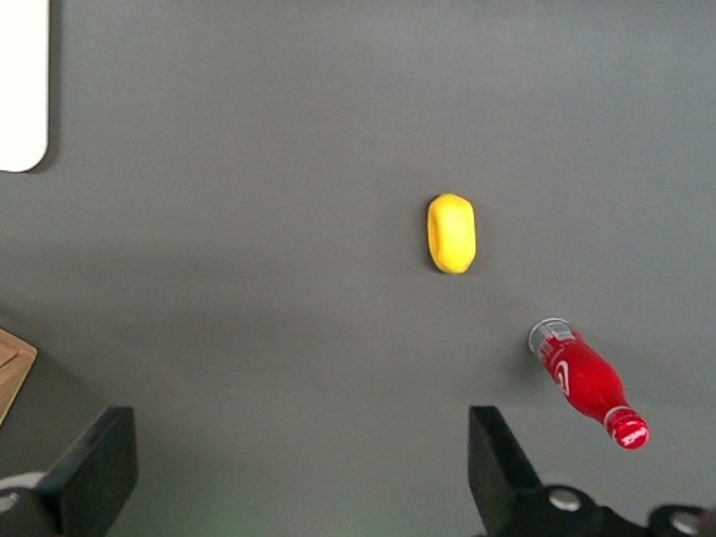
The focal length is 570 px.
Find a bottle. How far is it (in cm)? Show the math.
Position in the image: (590, 383)
Endpoints: (571, 402), (609, 365)
Apparent size = √((609 − 571)² + (402 − 365)²) = 53 px
Real size ≈ 5.0 cm
Depth = focal length × real size / apparent size = 570 × 5.0 / 53 = 53.8 cm
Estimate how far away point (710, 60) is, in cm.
56.2
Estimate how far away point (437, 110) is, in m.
0.57
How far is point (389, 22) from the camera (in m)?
0.56
